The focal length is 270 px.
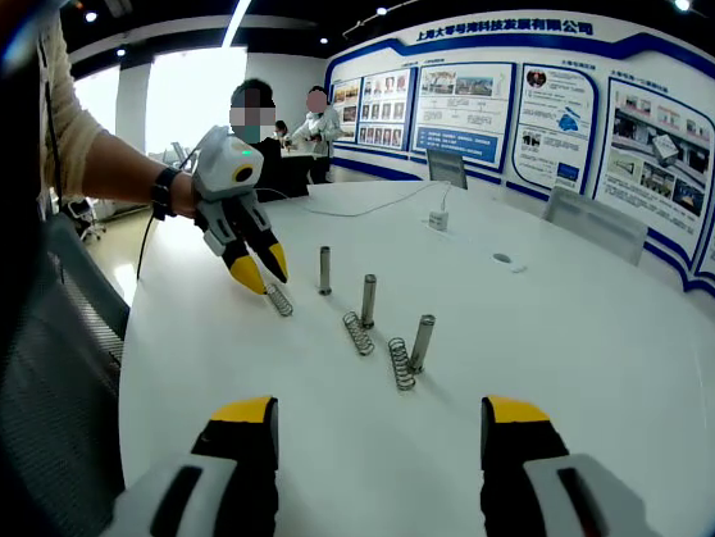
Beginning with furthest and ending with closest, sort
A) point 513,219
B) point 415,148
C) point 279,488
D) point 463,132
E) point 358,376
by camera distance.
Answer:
1. point 415,148
2. point 463,132
3. point 513,219
4. point 358,376
5. point 279,488

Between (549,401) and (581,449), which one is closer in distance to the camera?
(581,449)

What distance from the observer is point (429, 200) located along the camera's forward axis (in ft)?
2.732

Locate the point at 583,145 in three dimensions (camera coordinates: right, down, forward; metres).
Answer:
(1.595, -0.912, 1.281)

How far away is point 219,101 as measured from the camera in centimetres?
329.0

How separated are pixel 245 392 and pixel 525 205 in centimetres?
233.6

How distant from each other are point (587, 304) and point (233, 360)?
0.507m

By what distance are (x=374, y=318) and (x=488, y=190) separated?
2.334m

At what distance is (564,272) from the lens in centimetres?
43.1

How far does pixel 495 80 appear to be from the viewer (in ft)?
5.604

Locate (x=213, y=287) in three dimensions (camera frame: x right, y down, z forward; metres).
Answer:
(-0.190, 0.024, 0.319)

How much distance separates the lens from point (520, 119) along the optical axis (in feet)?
5.449

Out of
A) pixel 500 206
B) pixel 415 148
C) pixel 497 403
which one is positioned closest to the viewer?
pixel 497 403

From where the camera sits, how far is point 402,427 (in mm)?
171

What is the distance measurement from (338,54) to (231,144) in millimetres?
4788

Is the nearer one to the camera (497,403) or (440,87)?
(497,403)

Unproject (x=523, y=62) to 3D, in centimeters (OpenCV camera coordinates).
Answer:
(130.3, -172.3, 141.1)

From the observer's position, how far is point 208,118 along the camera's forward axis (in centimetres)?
331.7

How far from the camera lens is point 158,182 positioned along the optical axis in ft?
0.897

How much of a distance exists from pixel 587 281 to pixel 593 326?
0.629 ft

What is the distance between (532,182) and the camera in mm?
1769

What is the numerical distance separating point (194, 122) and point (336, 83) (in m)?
2.408

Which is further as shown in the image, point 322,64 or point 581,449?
point 322,64
